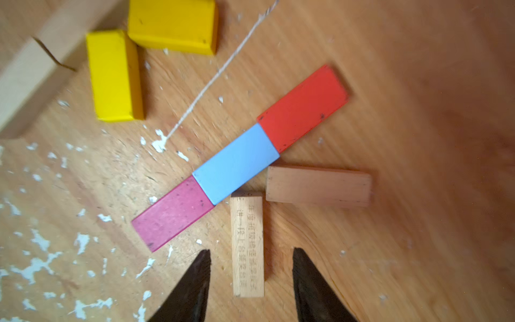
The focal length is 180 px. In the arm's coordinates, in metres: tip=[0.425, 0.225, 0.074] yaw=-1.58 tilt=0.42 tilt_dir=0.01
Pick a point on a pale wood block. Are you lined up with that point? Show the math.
Pale wood block: at (245, 201)
Spot straight below the gripper: (253, 225)
Gap right in the picture ~ -0.005 m
Gap up in the picture ~ 0.017 m
Picture right, in the arm's axes = (cos(yaw), sin(yaw)) = (cos(-1.58), sin(-1.58)) = (-0.009, -1.000)
Picture up, in the arm's axes = (-sin(yaw), cos(yaw)) = (1.000, -0.009)
Move = gap right * picture right + gap up * picture up = -0.005 * (-0.009, -1.000) + 0.017 * (1.000, -0.009) = (0.017, 0.005) m
New position = tip + move = (0.425, 0.225) + (0.017, 0.005) = (0.442, 0.230) m
Length of the move = sqrt(0.017**2 + 0.005**2) = 0.018 m
Lined up (within 0.02 m)? 0.018 < 0.02, so yes
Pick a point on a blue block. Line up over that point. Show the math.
Blue block: at (249, 154)
Spot straight below the gripper: (253, 225)
Gap right in the picture ~ -0.002 m
Gap up in the picture ~ 0.050 m
Picture right, in the arm's axes = (cos(yaw), sin(yaw)) = (cos(-1.58), sin(-1.58)) = (-0.009, -1.000)
Picture up, in the arm's axes = (-sin(yaw), cos(yaw)) = (1.000, -0.009)
Move = gap right * picture right + gap up * picture up = -0.002 * (-0.009, -1.000) + 0.050 * (1.000, -0.009) = (0.050, 0.002) m
New position = tip + move = (0.425, 0.225) + (0.050, 0.002) = (0.475, 0.227) m
Length of the move = sqrt(0.050**2 + 0.002**2) = 0.050 m
Already lined up (within 0.02 m)? 0.050 >= 0.02, so no
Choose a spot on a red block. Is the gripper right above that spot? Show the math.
Red block: at (319, 96)
Spot straight below the gripper: (253, 225)
Gap right in the picture ~ 0.046 m
Gap up in the picture ~ 0.089 m
Picture right, in the arm's axes = (cos(yaw), sin(yaw)) = (cos(-1.58), sin(-1.58)) = (-0.009, -1.000)
Picture up, in the arm's axes = (-sin(yaw), cos(yaw)) = (1.000, -0.009)
Move = gap right * picture right + gap up * picture up = 0.046 * (-0.009, -1.000) + 0.089 * (1.000, -0.009) = (0.089, -0.047) m
New position = tip + move = (0.425, 0.225) + (0.089, -0.047) = (0.514, 0.178) m
Length of the move = sqrt(0.089**2 + (-0.047)**2) = 0.101 m
Lined up (within 0.02 m)? 0.101 >= 0.02, so no
